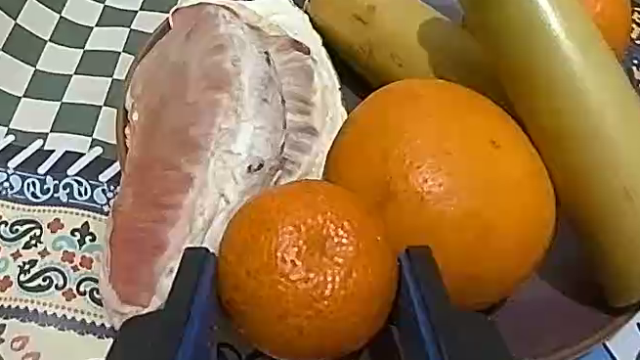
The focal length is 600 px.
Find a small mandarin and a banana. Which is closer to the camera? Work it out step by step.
Small mandarin: pixel (307, 267), depth ≈ 10.7 cm
Banana: pixel (386, 29), depth ≈ 20.6 cm
Comparison: 10.7 < 20.6
Answer: small mandarin
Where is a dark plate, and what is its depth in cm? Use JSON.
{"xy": [544, 324], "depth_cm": 14.8}
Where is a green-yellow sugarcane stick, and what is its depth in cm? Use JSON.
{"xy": [567, 109], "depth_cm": 14.6}
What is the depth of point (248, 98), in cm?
14.5
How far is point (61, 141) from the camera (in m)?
0.179
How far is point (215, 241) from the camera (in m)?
0.127
